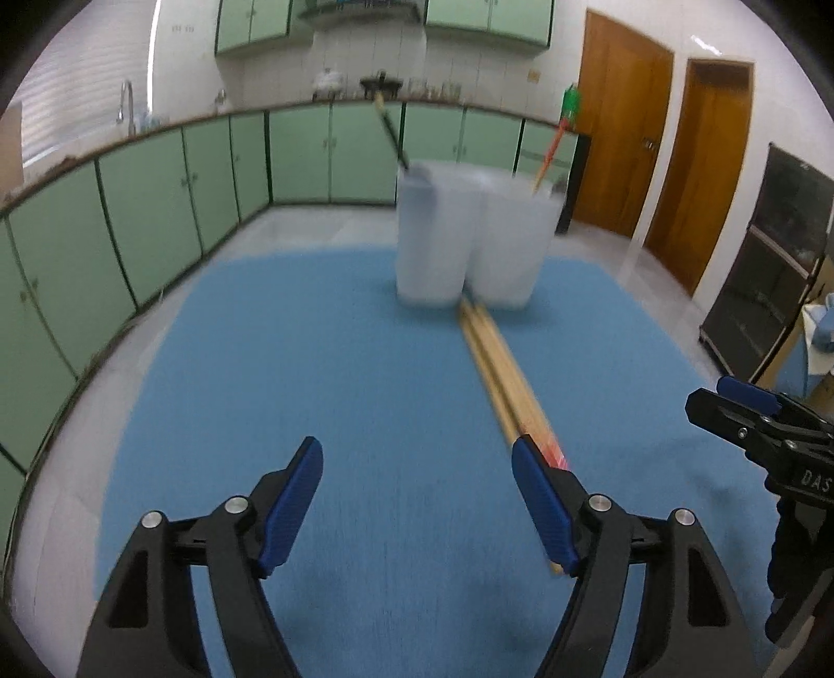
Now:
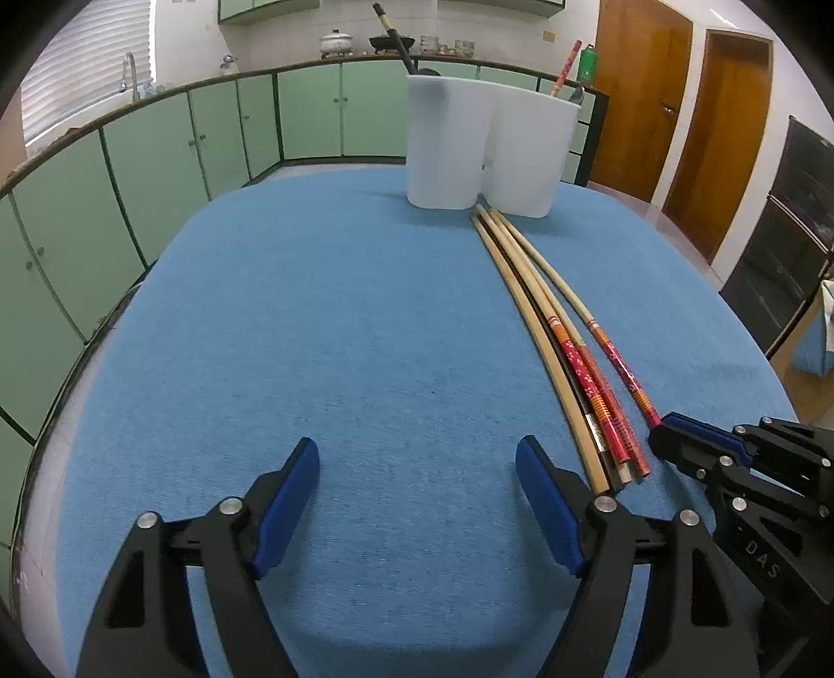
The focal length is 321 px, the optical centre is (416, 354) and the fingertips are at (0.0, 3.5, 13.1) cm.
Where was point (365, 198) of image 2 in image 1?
[356, 288]
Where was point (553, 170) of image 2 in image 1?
[535, 261]
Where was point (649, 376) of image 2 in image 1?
[611, 463]
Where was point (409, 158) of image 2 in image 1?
[400, 251]
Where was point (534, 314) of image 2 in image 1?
[510, 421]
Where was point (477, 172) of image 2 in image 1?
[462, 267]
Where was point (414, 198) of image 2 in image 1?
[402, 288]
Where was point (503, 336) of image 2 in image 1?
[480, 441]
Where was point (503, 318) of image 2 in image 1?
[481, 422]
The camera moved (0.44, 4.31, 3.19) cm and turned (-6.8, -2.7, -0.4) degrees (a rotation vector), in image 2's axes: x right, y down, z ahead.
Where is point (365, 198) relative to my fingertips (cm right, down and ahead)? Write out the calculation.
Match in image 1: (356, 288)
Lens distortion: too large to triangulate
Estimated depth: about 27.1 cm
Right of the camera: about -4.7 cm
Down from the camera: about -14.6 cm
From the fingertips = (right, down, depth) - fingertips = (-4.7, -14.6, 27.1) - (0.0, 3.5, 13.1) = (-4.7, -18.1, 14.0) cm
If I closed now, would that point be between the fingertips? no
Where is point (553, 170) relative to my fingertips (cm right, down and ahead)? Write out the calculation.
Match in image 1: (535, 261)
Lens distortion: too large to triangulate
Estimated depth: about 23.0 cm
Right of the camera: about 12.1 cm
Down from the camera: about -16.2 cm
From the fingertips = (right, down, depth) - fingertips = (12.1, -16.2, 23.0) - (0.0, 3.5, 13.1) = (12.1, -19.7, 9.9) cm
If I closed now, would that point be between the fingertips? no
